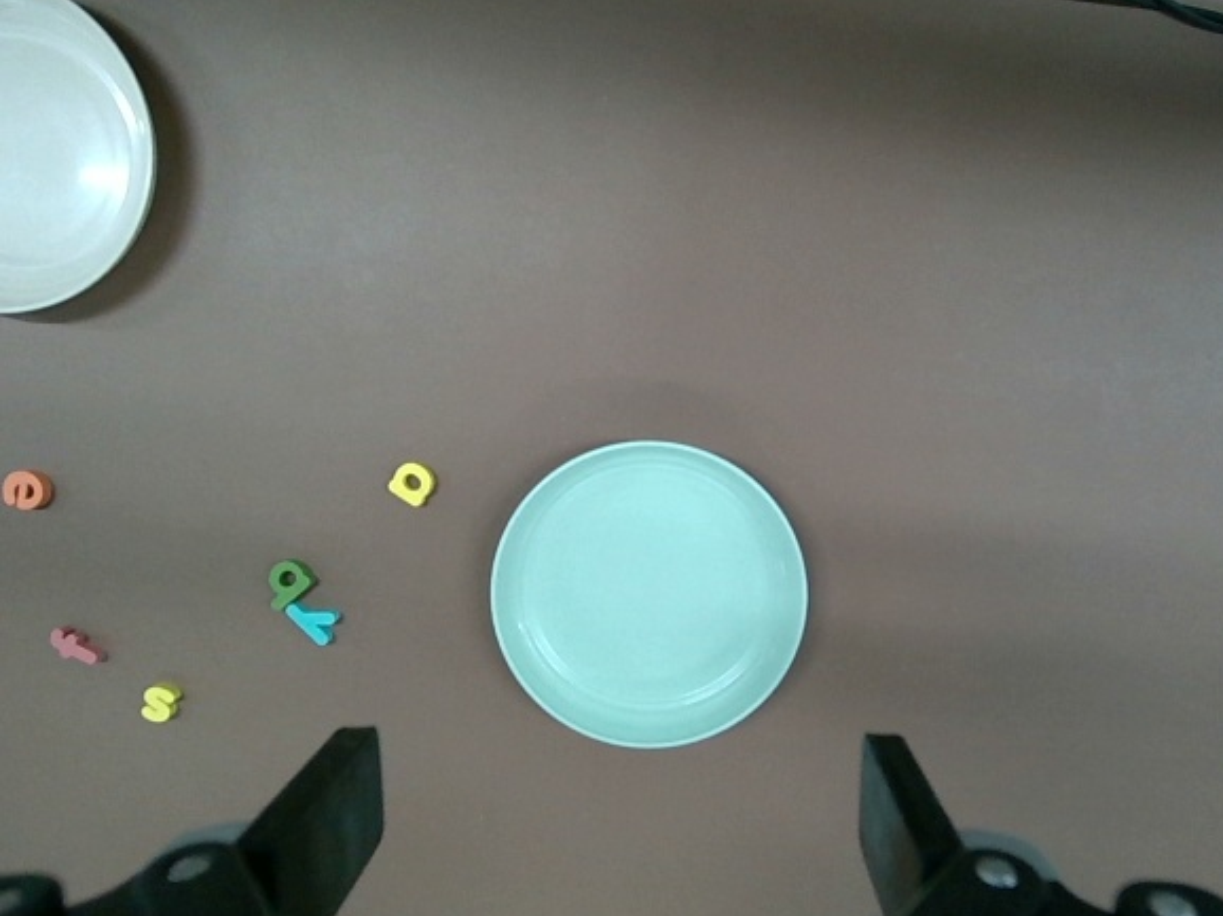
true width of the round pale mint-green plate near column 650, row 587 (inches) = 7.9
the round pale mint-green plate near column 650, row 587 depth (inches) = 21.1
